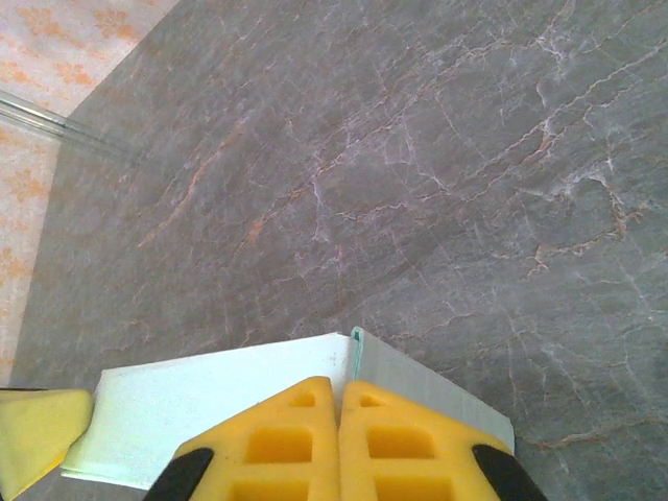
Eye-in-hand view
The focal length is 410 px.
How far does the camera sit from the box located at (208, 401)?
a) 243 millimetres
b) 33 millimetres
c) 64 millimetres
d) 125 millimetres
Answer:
d)
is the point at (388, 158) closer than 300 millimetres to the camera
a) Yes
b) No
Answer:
a)
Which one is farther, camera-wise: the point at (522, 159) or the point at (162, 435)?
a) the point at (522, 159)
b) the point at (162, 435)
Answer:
a)
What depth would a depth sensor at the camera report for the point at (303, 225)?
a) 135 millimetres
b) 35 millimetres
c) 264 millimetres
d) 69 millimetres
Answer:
c)
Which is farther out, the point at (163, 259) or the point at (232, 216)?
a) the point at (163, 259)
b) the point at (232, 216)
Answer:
a)
